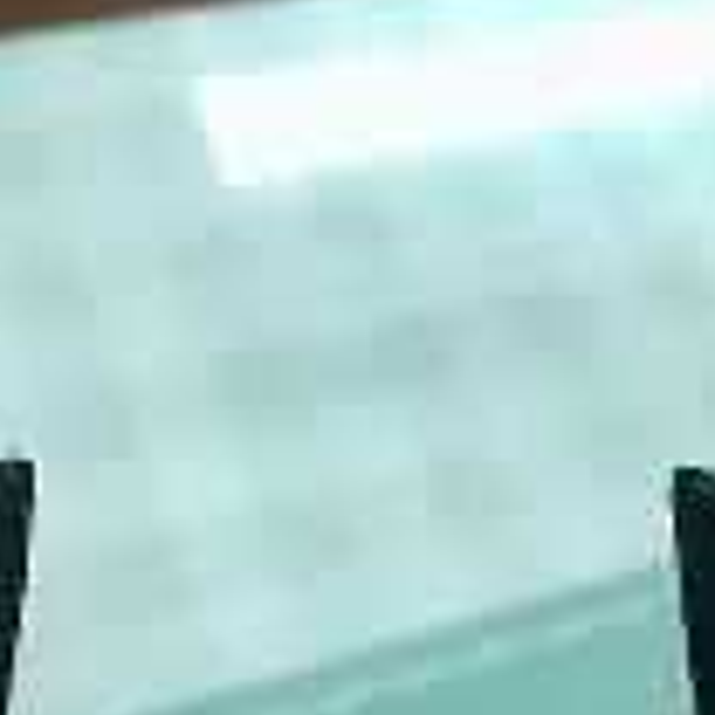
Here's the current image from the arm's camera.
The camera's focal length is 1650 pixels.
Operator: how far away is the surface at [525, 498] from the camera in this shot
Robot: 752 mm.
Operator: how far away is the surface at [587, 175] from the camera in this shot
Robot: 861 mm.
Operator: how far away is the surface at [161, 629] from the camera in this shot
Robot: 691 mm.
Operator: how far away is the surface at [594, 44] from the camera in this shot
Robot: 913 mm.
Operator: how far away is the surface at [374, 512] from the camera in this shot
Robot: 736 mm.
